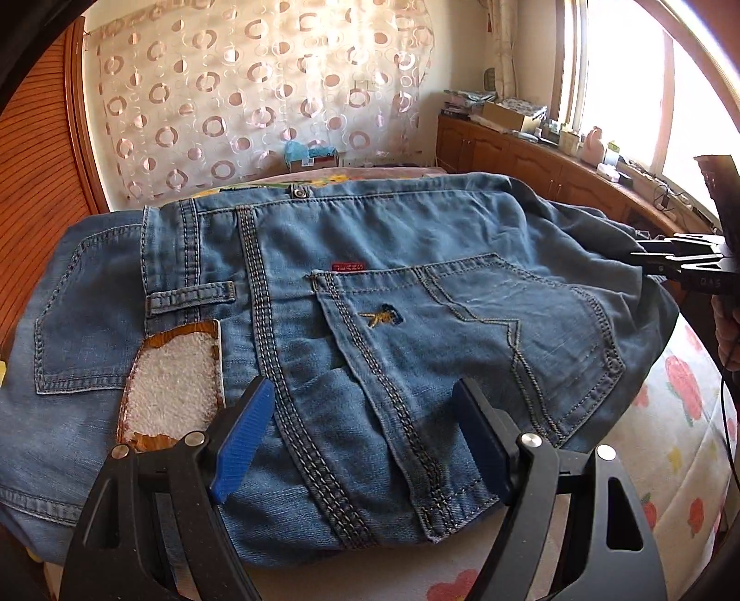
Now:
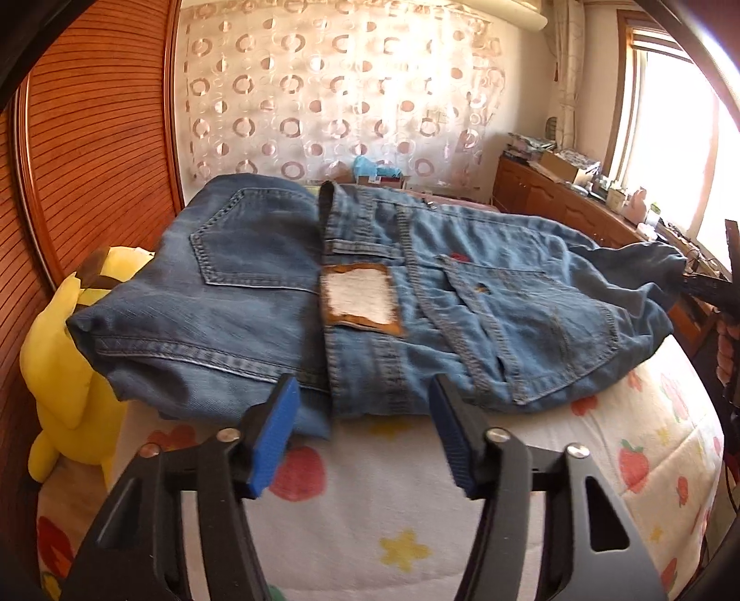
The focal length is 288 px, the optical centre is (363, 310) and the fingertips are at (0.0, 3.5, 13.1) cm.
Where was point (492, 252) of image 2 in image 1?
[408, 241]
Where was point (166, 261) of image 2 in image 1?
[14, 367]
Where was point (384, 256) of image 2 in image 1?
[218, 302]
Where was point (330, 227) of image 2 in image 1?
[146, 277]
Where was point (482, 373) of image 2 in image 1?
[356, 512]
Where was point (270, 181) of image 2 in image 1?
[113, 219]
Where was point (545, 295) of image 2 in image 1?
[497, 299]
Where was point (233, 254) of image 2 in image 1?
[64, 343]
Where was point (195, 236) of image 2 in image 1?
[39, 322]
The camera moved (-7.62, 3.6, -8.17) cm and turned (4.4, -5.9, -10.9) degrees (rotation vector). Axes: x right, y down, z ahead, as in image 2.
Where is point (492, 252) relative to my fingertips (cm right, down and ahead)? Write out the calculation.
Match in image 1: (408, 241)
Lens distortion: too large to triangulate
Estimated depth ~ 27.2 cm
Right of the camera ~ 13.4 cm
Down from the camera ~ -6.0 cm
From the fingertips = (right, down, depth) - fingertips = (13.4, -6.0, 27.2) - (0.0, 3.5, 13.1) = (13.4, -9.5, 14.1) cm
Between the fingers? no
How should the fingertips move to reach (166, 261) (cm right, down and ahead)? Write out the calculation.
Match in image 1: (14, 367)
Lens distortion: too large to triangulate
Estimated depth ~ 17.6 cm
Right of the camera ~ -14.8 cm
Down from the camera ~ -3.7 cm
From the fingertips = (right, down, depth) - fingertips = (-14.8, -3.7, 17.6) - (0.0, 3.5, 13.1) = (-14.8, -7.2, 4.5) cm
Between the fingers? no
